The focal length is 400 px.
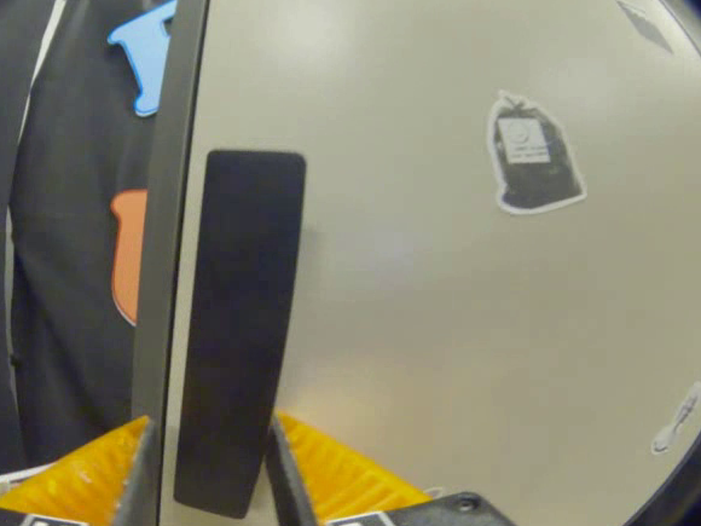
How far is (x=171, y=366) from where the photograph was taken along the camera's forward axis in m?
0.13

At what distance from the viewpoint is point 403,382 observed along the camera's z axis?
131 millimetres

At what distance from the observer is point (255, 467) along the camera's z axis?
0.376 ft

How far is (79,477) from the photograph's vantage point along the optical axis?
0.222 feet

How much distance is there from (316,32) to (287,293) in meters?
0.11

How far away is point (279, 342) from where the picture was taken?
0.11 m

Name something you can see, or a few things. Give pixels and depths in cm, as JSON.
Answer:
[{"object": "door handle", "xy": [237, 328], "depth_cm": 10.7}]

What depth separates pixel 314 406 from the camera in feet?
0.43

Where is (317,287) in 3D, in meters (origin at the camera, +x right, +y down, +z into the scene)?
(-0.011, 0.009, 0.130)

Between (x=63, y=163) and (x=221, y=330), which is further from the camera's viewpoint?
(x=63, y=163)

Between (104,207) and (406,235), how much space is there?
397 millimetres

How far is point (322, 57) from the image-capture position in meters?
0.12

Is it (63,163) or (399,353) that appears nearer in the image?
(399,353)

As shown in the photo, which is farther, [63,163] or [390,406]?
[63,163]

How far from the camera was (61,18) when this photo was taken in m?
0.33

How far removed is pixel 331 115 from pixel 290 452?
0.12m

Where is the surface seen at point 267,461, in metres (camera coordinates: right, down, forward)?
(-0.022, 0.074, 0.111)

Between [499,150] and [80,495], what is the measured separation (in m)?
0.17
